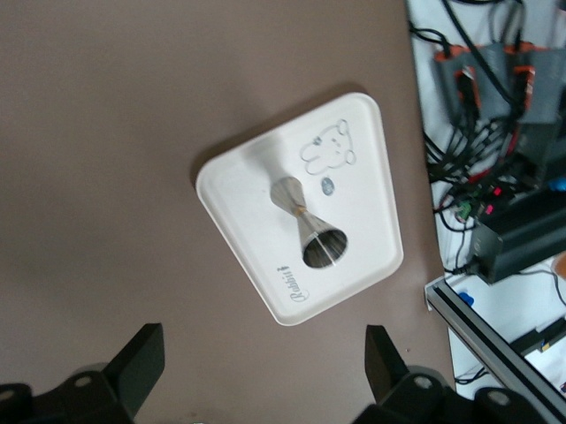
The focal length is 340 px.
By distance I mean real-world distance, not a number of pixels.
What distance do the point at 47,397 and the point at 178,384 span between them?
0.491m

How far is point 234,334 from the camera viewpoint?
51.9cm

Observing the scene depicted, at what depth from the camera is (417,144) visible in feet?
1.451

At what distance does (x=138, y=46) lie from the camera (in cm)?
28.7

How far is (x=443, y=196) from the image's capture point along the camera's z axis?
0.515m

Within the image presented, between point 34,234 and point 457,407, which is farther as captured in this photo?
point 34,234

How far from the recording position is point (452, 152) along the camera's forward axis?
18.02 inches

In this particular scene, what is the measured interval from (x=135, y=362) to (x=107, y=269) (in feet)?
1.000

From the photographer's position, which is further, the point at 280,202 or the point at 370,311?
the point at 370,311

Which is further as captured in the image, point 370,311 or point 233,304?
point 370,311

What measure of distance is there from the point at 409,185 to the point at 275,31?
27.3cm

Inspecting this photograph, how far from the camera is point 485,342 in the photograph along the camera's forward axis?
526 millimetres

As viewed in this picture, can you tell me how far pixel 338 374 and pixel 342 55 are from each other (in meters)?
0.588

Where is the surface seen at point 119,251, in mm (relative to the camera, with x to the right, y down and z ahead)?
(-186, 40, 382)

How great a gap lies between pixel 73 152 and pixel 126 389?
26.9 cm

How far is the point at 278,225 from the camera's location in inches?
17.05

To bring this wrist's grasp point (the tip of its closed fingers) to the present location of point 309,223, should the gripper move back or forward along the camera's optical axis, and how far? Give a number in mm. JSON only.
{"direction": "forward", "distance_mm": 160}

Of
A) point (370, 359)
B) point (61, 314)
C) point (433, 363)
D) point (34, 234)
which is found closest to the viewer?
point (370, 359)

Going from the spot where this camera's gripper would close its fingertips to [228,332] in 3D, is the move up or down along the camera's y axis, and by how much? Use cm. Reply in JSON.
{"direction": "down", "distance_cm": 11.3}

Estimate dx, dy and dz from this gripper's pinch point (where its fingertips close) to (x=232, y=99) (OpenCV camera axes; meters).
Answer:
(-0.042, -0.177, 0.171)

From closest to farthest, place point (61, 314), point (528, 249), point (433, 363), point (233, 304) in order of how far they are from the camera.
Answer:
point (61, 314) → point (233, 304) → point (528, 249) → point (433, 363)

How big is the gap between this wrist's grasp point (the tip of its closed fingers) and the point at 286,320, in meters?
0.383

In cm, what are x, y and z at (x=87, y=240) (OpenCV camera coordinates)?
(-21.1, 2.7, 36.3)

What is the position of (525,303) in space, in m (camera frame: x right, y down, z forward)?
(0.571, 0.209, 0.809)

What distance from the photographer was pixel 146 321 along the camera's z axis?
0.449m

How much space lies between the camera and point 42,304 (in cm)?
38.5

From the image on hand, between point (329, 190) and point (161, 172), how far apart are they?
0.656ft
